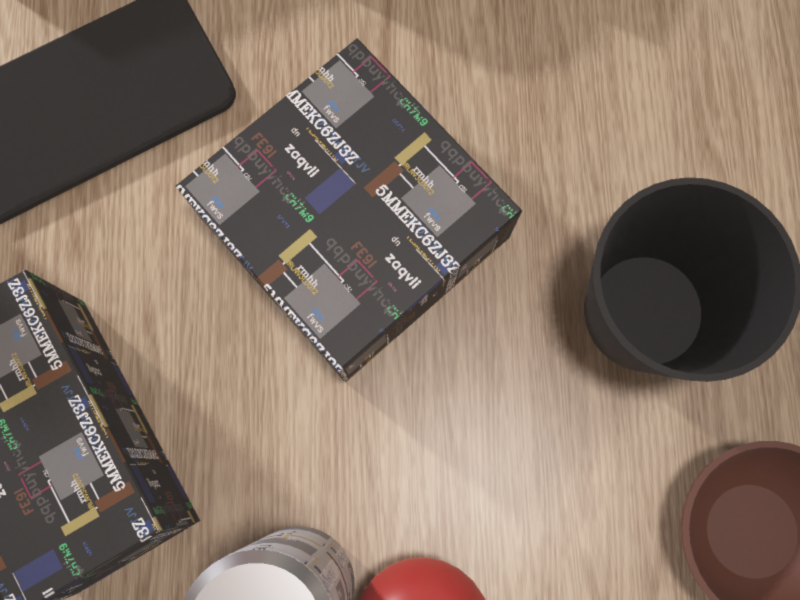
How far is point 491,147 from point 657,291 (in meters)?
0.113

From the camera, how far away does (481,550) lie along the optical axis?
16.37 inches

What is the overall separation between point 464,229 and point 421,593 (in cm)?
16.0

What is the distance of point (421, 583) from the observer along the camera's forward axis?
1.199 ft

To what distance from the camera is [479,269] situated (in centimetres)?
44.3

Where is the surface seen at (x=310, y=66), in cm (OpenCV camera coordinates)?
(-4.8, -12.5, 46.4)

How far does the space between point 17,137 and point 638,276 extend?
32.6 cm

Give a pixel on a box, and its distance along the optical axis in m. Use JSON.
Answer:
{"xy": [351, 207], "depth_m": 0.397}

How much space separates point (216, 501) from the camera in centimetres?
42.0

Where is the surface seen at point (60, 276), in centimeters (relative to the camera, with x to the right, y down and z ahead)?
(-17.3, -1.2, 44.1)

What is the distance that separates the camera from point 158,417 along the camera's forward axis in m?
0.428

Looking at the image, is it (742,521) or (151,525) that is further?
(742,521)

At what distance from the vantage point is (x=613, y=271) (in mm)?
439

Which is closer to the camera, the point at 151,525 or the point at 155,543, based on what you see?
the point at 151,525

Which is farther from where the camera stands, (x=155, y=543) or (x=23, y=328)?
(x=155, y=543)

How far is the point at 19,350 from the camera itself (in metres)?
0.361

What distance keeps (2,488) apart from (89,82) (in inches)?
8.51

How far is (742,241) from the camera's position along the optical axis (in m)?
0.387
